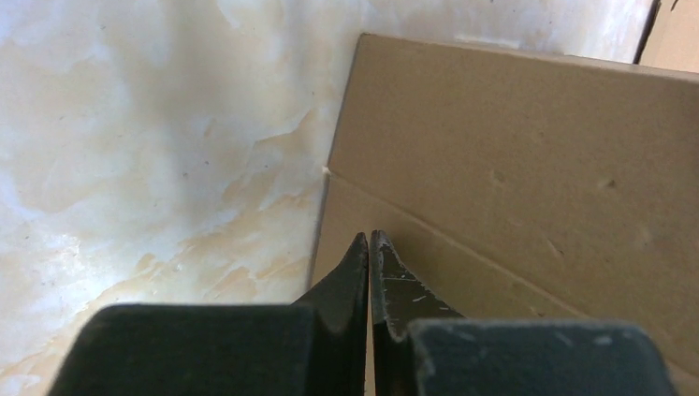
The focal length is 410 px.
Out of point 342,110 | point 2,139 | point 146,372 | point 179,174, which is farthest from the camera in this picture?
point 342,110

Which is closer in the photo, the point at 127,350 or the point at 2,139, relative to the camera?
the point at 127,350

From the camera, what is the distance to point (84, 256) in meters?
0.133

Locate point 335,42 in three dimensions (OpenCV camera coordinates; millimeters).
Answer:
(-5, -61, 158)

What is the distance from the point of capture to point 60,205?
123 mm

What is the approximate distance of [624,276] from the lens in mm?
98

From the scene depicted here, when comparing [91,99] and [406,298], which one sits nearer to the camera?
[406,298]

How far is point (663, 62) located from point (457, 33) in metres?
0.329

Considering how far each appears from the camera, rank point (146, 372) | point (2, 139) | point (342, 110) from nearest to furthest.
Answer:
1. point (146, 372)
2. point (2, 139)
3. point (342, 110)

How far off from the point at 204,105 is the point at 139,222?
45 mm

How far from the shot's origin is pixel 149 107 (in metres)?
0.128

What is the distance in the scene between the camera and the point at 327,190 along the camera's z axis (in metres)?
0.182

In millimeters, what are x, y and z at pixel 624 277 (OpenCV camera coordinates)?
(69, 20, 98)

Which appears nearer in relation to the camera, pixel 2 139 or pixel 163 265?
pixel 2 139

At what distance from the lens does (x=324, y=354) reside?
0.141ft

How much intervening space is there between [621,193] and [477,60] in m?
0.058

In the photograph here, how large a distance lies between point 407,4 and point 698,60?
1.599 feet

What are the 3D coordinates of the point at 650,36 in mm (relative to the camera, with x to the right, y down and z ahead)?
(268, -144, 339)

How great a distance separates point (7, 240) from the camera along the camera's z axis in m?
0.119

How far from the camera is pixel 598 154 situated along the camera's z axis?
102 millimetres

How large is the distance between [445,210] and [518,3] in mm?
153

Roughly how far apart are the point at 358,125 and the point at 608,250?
0.329 feet

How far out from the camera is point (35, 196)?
0.119 metres
